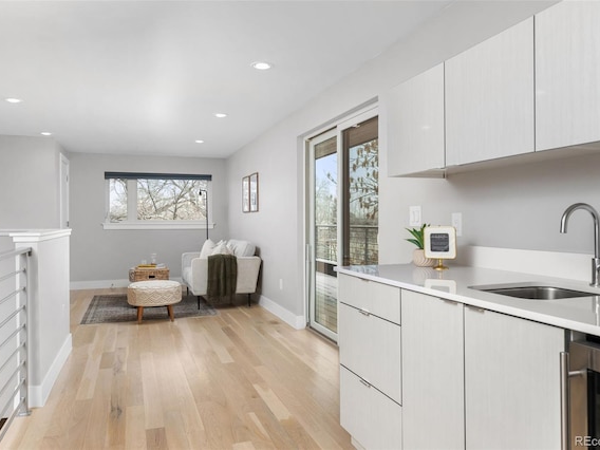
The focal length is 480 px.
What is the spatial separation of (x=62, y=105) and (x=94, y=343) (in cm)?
236

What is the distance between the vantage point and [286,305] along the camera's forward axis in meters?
5.40

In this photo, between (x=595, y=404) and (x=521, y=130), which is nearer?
(x=595, y=404)

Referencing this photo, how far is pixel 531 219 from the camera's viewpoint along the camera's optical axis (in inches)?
83.6

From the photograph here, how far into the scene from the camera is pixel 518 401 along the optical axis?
133cm

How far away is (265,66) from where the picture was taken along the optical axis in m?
3.62

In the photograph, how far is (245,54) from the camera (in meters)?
3.37

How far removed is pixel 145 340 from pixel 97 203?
434cm

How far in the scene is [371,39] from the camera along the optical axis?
3120 millimetres

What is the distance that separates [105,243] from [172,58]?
552 centimetres

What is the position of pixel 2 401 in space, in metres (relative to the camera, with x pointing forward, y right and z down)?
(3.63, -2.22, 1.32)

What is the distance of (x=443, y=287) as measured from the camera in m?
1.75

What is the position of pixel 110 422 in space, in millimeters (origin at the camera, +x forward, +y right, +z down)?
(2711, -1060, 1101)

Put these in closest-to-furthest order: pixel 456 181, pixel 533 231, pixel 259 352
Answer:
pixel 533 231 < pixel 456 181 < pixel 259 352

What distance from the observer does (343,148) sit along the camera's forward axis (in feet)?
13.6

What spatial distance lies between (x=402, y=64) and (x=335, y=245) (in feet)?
6.04

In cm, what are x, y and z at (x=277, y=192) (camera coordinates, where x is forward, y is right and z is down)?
(571, -27, -38)

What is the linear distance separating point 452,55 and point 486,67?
30.6 inches

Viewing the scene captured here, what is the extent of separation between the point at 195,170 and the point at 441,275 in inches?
280

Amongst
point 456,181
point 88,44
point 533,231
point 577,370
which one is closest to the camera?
point 577,370

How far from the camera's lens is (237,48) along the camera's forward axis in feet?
10.7

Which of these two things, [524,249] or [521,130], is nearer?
[521,130]

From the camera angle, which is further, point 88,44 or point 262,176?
point 262,176
